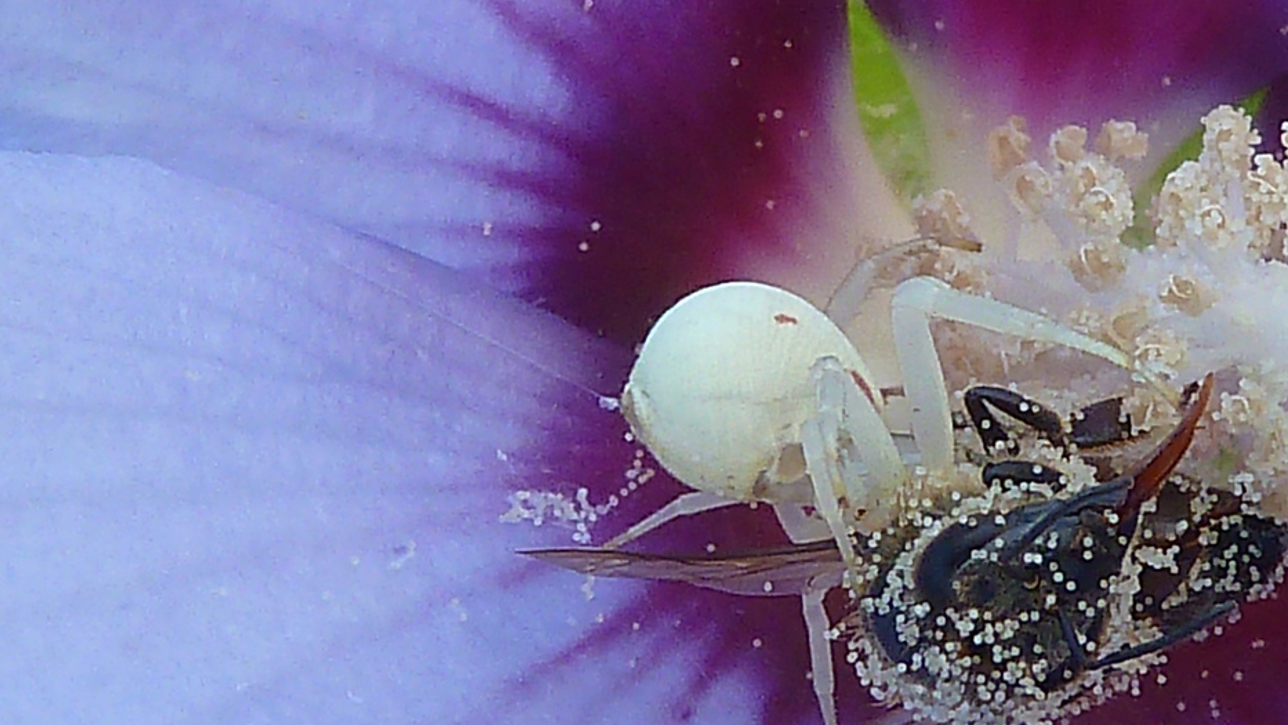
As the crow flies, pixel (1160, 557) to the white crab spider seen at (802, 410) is 0.01 metres.
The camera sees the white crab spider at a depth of 0.09 metres.
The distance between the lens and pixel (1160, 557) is 0.09 metres.
